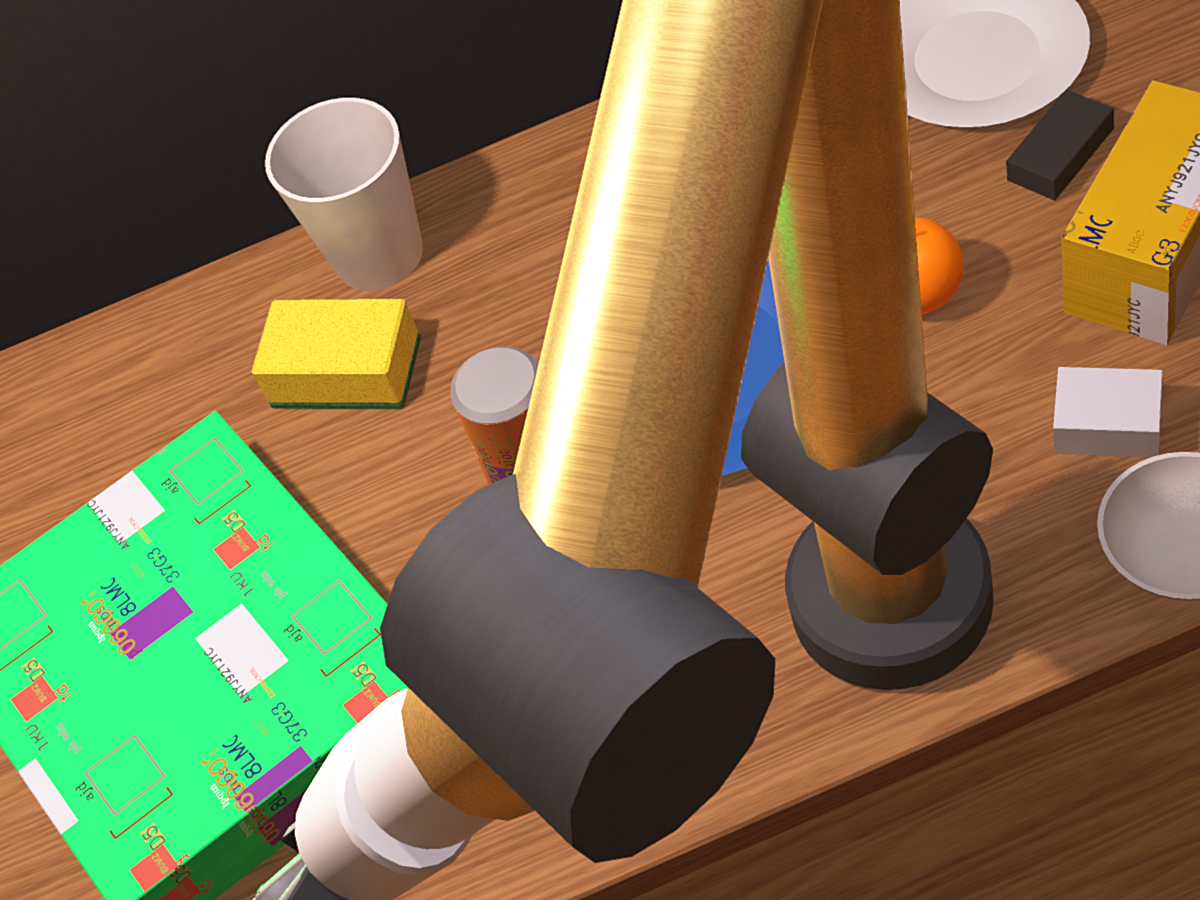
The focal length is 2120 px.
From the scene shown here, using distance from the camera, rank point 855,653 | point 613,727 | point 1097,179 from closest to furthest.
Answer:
point 613,727, point 855,653, point 1097,179

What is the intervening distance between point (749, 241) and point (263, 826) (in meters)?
0.603

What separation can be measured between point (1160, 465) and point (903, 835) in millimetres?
766

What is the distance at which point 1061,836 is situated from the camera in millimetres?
1848

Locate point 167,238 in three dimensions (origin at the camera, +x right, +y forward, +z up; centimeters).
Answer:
(-32.4, 158.8, 15.9)

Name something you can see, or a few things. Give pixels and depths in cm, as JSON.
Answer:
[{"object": "plate", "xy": [989, 57], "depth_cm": 141.8}, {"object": "sponge", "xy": [337, 354], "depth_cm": 133.6}]

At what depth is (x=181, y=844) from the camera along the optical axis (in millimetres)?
1147

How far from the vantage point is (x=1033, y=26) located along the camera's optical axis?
4.672ft

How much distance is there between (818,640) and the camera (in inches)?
45.65

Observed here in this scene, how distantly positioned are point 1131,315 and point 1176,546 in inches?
6.07

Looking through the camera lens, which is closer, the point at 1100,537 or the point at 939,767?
the point at 1100,537

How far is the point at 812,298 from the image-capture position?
938mm

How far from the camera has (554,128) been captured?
1467 millimetres

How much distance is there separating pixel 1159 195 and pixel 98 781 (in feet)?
2.276

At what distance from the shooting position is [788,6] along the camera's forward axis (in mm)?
695

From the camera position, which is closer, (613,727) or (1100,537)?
(613,727)

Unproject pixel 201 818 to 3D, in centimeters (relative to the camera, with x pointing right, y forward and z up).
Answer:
(-21.7, 115.4, -20.1)

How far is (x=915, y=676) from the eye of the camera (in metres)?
1.155
